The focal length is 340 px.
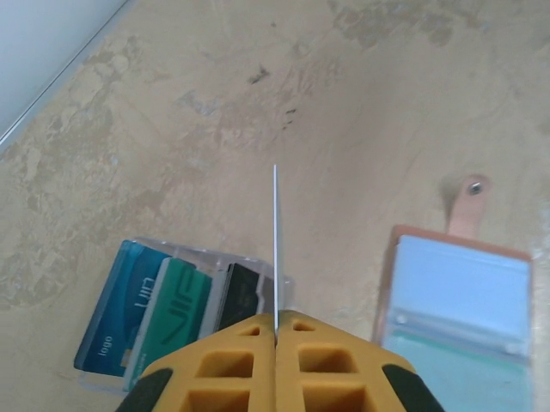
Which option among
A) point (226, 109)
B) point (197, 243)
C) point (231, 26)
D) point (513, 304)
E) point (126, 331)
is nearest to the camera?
point (126, 331)

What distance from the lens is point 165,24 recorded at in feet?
1.627

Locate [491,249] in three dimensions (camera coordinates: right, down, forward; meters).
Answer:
(0.180, 0.037, 0.271)

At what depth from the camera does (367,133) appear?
0.348 m

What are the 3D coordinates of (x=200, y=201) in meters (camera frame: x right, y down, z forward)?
(-0.071, -0.003, 0.337)

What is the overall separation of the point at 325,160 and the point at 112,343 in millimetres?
242

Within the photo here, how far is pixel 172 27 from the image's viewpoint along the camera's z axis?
1.607ft

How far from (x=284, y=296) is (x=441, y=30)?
37.4 cm

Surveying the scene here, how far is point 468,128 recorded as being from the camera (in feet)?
1.094

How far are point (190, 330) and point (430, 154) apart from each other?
0.883 ft

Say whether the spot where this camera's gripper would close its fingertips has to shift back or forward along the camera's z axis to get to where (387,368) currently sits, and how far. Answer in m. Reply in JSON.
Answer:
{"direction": "back", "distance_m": 0.032}

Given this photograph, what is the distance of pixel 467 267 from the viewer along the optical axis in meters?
0.261

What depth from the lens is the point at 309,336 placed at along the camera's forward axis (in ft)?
0.246

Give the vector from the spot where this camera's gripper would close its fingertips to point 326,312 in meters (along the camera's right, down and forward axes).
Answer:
(0.043, 0.053, 0.176)

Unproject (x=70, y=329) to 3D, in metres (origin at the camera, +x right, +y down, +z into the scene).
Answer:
(-0.177, 0.110, 0.292)

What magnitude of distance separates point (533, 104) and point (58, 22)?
26.08 inches

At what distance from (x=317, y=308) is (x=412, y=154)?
0.177m

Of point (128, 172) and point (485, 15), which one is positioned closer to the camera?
point (128, 172)

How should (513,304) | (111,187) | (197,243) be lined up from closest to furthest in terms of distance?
(513,304) < (197,243) < (111,187)

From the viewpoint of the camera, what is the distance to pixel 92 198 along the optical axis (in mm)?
358

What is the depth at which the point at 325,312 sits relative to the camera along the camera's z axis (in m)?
0.269

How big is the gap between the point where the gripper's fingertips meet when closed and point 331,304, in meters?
0.190

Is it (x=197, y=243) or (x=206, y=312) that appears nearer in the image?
(x=206, y=312)

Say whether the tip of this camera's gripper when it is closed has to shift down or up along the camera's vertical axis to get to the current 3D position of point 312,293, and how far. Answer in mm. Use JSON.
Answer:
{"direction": "down", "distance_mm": 41}

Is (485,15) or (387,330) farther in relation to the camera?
(485,15)

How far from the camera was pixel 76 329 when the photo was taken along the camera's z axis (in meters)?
0.291

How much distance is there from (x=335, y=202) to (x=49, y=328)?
0.924ft
